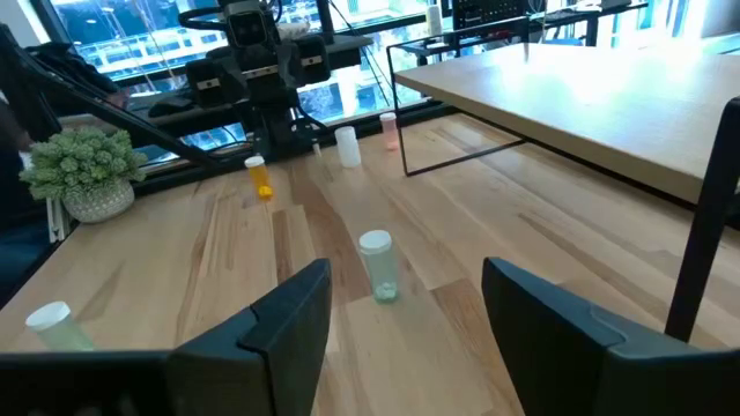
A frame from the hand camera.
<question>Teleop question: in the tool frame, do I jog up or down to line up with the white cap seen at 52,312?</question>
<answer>Shift down.</answer>
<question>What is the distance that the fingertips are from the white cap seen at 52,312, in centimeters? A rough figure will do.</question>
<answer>About 34 cm straight-line.</answer>
